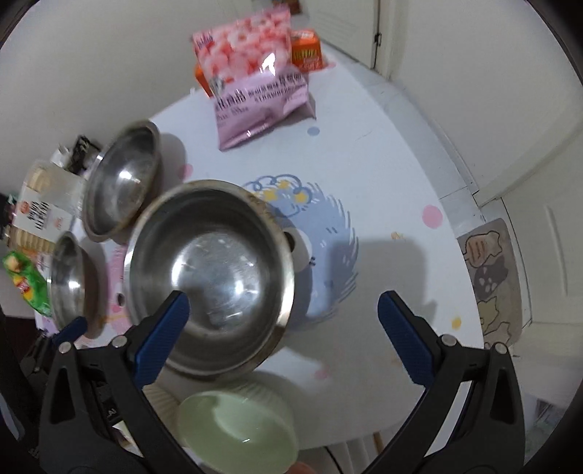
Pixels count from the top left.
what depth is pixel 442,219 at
0.194 meters
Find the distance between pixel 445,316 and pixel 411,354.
0.157 meters
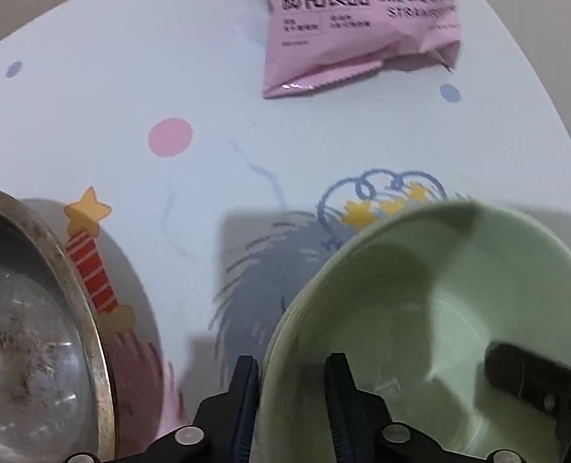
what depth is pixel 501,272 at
0.110 meters
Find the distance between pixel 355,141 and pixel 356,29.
0.064 meters
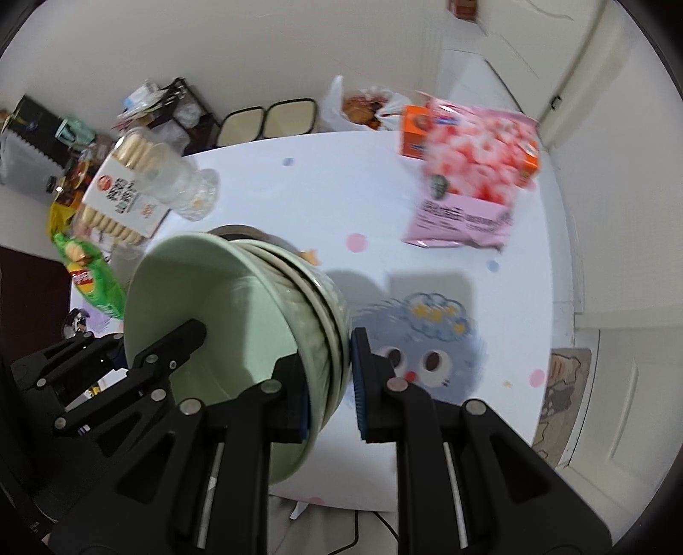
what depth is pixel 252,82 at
0.800 meters
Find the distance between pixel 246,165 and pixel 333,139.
0.139 meters
